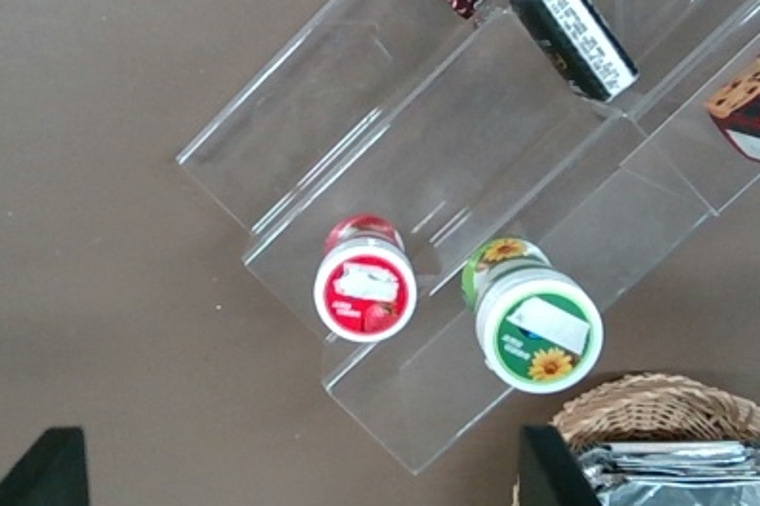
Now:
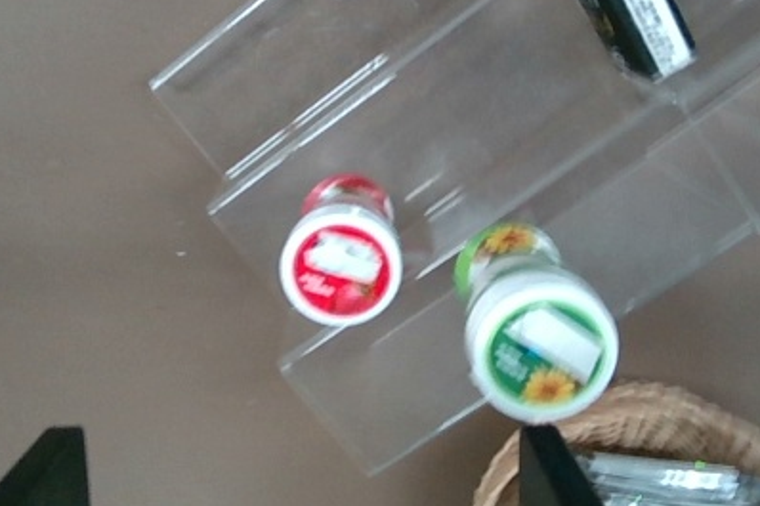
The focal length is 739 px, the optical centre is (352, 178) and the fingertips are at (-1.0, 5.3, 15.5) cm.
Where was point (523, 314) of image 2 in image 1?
[520, 304]
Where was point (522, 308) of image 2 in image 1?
[518, 300]
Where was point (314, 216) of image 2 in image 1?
[336, 252]
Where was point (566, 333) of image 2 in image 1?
[558, 315]
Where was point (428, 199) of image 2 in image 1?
[432, 228]
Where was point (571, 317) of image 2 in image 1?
[561, 302]
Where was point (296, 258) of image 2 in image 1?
[327, 288]
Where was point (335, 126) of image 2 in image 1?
[343, 175]
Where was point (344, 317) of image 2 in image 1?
[374, 334]
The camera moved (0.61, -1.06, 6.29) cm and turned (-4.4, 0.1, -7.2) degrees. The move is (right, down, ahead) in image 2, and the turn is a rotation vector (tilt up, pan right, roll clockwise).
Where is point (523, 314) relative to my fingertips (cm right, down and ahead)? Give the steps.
Same point in image 1: (520, 304)
Lens distortion: small
Corrected for the turn = (520, 304) rotated by (4.4, -0.1, 7.2) degrees = (503, 266)
Parallax in y = 266 - 314 = -48 px
Pixels from centre = 266 - 178 = 88 px
Depth = (focal length · move down - pixels from centre · move ahead) / parallax = (739 · (-1.06) - 88 · 6.29) / (-48) = (-783.34 - 553.52) / (-48) = -1336.86 / (-48) = 27.9 cm
Right of the camera = (x - centre x) · depth / focal length = (523 - 352) · 27.9 / 739 = 6.5 cm
Down from the camera = (y - centre y) · depth / focal length = (314 - 178) · 27.9 / 739 = 5.1 cm
From the fingertips = (right, down, depth) - fingertips = (6.5, 5.1, 27.9) - (-1.0, 5.3, 15.5) = (7.5, -0.2, 12.4) cm
Would the fingertips close on that exact spot? no
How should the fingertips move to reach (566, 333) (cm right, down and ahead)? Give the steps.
Same point in image 1: (558, 315)
Lens distortion: small
Corrected for the turn = (558, 315) rotated by (4.4, -0.1, 7.2) degrees = (539, 281)
Parallax in y = 281 - 333 = -52 px
Pixels from centre = 281 - 178 = 103 px
Depth = (focal length · move down - pixels from centre · move ahead) / parallax = (739 · (-1.06) - 103 · 6.29) / (-52) = (-783.34 - 647.87) / (-52) = -1431.21 / (-52) = 27.5 cm
Right of the camera = (x - centre x) · depth / focal length = (566 - 352) · 27.5 / 739 = 8.0 cm
Down from the camera = (y - centre y) · depth / focal length = (333 - 178) · 27.5 / 739 = 5.8 cm
From the fingertips = (right, down, depth) - fingertips = (8.0, 5.8, 27.5) - (-1.0, 5.3, 15.5) = (9.0, 0.5, 12.0) cm
Would the fingertips close on that exact spot? no
